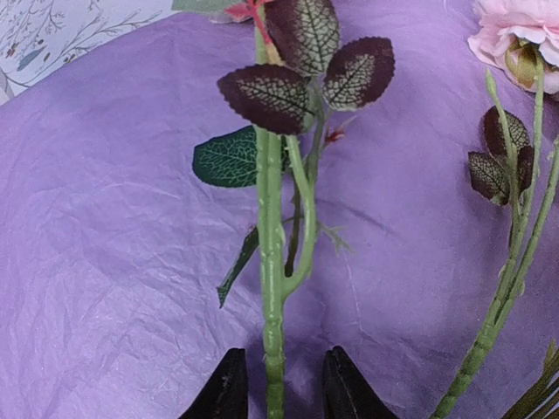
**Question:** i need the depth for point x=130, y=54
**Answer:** 13.6 cm.

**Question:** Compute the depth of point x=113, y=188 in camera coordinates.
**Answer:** 11.7 cm.

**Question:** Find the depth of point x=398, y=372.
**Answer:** 9.2 cm.

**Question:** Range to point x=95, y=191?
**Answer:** 11.7 cm.

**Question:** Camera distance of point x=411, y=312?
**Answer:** 9.7 cm.

